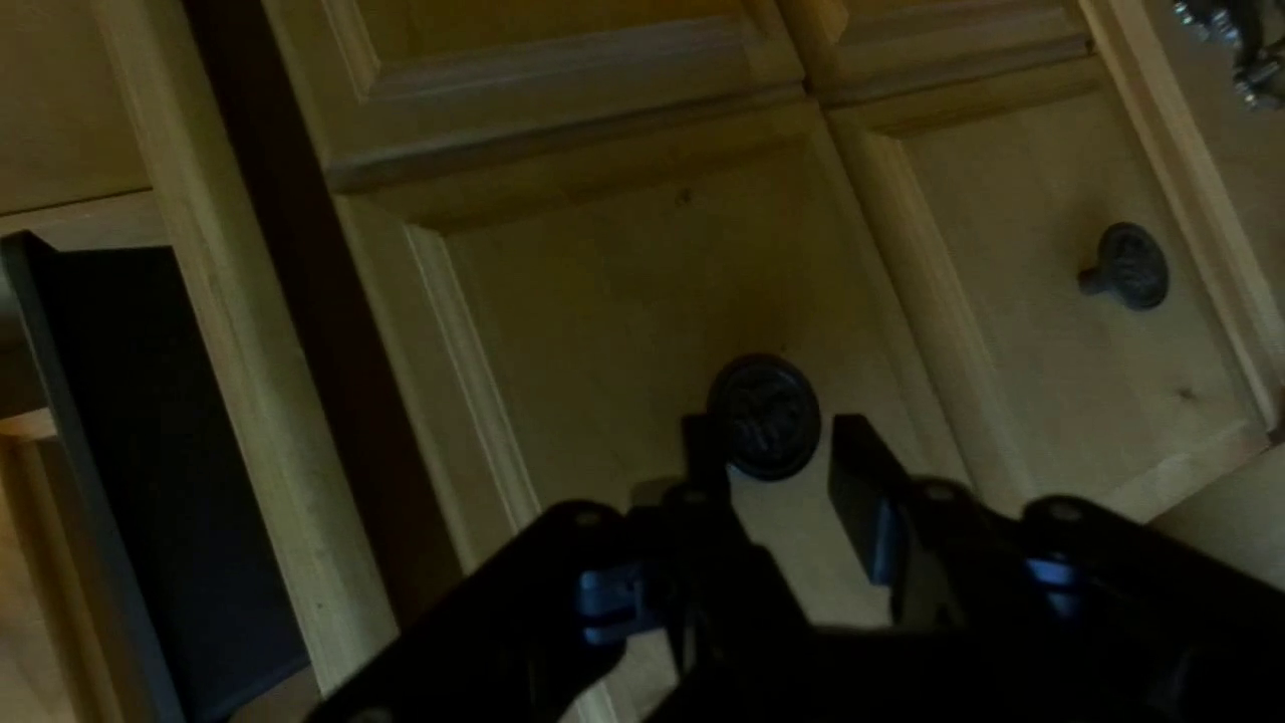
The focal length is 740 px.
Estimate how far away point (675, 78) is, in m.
0.211
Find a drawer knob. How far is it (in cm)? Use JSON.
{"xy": [764, 410], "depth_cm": 17.4}
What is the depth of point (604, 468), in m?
0.182
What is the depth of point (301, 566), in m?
0.161
